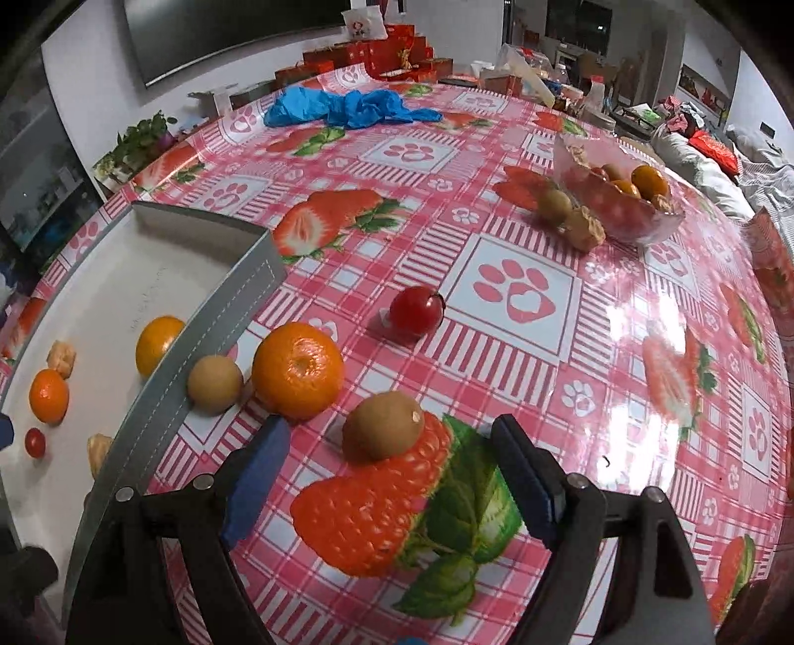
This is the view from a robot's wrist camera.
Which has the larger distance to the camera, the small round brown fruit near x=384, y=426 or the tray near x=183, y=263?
The tray is the farther one.

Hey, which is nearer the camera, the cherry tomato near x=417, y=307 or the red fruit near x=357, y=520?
Going with the red fruit.

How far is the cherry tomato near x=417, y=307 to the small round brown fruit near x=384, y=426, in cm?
Around 5.4 centimetres.

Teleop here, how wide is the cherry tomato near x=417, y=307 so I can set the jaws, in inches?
0.9 inches or so.

